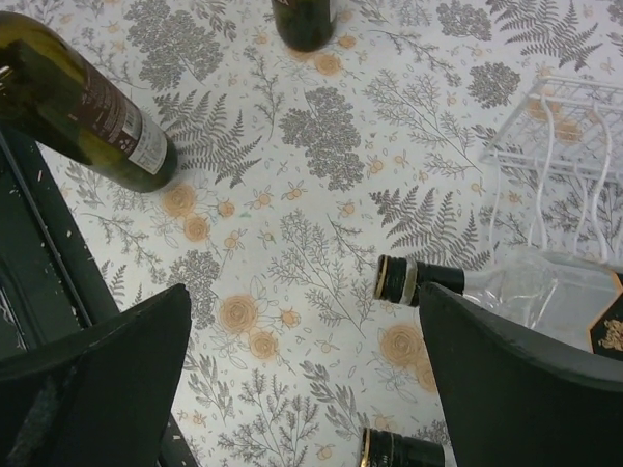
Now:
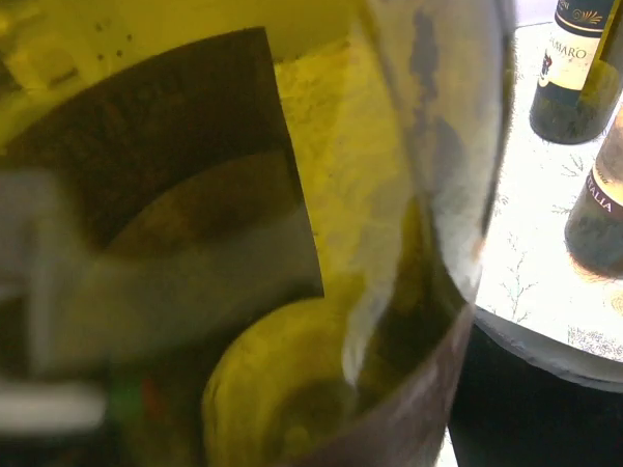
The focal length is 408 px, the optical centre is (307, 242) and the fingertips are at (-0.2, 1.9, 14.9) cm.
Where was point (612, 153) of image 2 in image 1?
out of view
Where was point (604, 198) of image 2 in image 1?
out of view
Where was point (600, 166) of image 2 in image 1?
out of view
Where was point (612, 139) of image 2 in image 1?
out of view
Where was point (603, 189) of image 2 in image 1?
out of view
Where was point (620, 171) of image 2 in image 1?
out of view
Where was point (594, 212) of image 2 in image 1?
[283, 10]
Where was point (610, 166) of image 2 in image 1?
out of view
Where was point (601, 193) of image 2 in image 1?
out of view
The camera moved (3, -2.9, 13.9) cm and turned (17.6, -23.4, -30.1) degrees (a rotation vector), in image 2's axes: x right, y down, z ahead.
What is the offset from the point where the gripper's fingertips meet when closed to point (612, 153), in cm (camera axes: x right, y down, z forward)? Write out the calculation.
Same point in image 1: out of view, so can't triangulate
Estimated depth ≈ 26.3 cm
Right of the camera ≈ 19.9 cm
Down from the camera ≈ -5.8 cm
Offset = (right, down, depth) - fingertips = (19.9, -5.8, 26.3) - (-0.2, 1.9, 14.9) = (20.1, -7.7, 11.4) cm
Between the fingers? no
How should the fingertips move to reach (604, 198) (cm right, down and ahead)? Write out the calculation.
Same point in image 1: out of view, so can't triangulate
Estimated depth ≈ 28.2 cm
Right of the camera ≈ 20.9 cm
Down from the camera ≈ -3.0 cm
Offset = (right, down, depth) - fingertips = (20.9, -3.0, 28.2) - (-0.2, 1.9, 14.9) = (21.1, -4.9, 13.3) cm
Between the fingers? no
